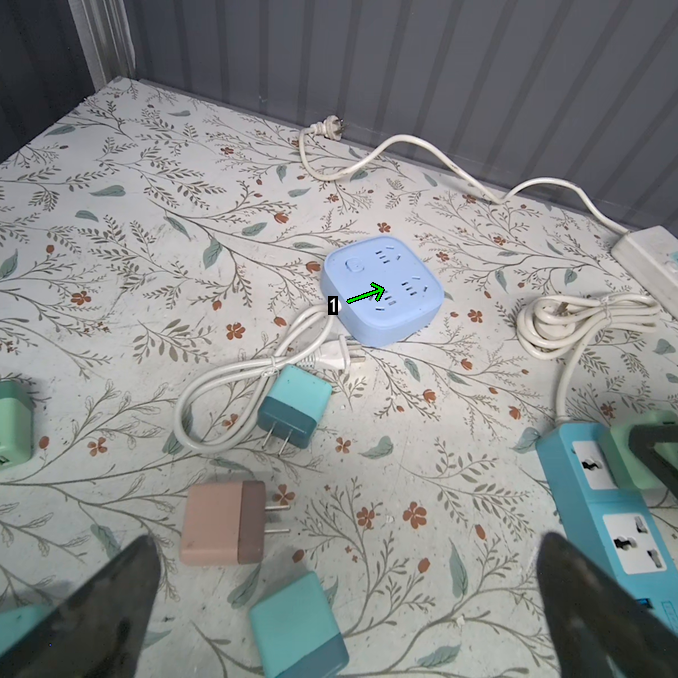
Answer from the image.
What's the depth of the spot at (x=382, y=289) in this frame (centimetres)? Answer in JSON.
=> {"estimate_cm": 34.3}
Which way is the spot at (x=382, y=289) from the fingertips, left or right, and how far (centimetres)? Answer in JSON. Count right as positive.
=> {"right_cm": 3.6}
